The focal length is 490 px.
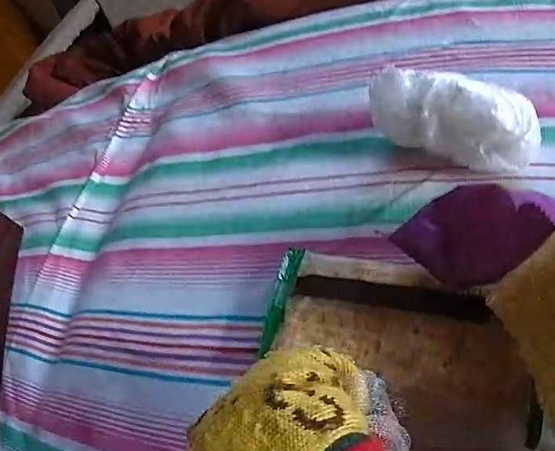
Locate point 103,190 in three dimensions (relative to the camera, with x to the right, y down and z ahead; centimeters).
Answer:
(-12.6, -2.9, 33.9)

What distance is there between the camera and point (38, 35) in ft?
4.44

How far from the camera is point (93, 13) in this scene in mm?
958

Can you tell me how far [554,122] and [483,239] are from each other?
11.8 centimetres

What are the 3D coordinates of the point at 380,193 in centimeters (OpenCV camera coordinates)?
(4.7, -1.5, 22.2)

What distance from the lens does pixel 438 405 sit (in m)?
0.14

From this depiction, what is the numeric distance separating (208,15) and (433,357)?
36.6 centimetres

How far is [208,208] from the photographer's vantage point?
26.5 cm

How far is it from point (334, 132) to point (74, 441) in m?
0.21

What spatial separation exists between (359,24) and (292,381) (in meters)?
0.30

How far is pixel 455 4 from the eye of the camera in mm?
295

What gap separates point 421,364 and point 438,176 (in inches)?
3.95

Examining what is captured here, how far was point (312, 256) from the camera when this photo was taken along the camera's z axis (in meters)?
0.19

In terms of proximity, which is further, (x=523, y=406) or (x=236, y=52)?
(x=236, y=52)

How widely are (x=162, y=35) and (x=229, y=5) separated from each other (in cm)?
12.1

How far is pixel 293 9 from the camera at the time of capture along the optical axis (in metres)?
0.37

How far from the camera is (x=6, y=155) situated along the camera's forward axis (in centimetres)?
50.2

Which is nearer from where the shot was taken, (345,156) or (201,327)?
(201,327)

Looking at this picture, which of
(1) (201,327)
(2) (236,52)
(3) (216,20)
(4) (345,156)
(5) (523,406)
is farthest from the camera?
(3) (216,20)

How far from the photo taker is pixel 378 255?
0.660 ft

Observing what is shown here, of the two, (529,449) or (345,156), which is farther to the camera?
(345,156)

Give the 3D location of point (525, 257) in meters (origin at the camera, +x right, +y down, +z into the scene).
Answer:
(0.068, 0.006, 0.121)

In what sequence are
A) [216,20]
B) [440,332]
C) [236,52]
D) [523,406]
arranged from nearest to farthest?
[523,406] → [440,332] → [236,52] → [216,20]
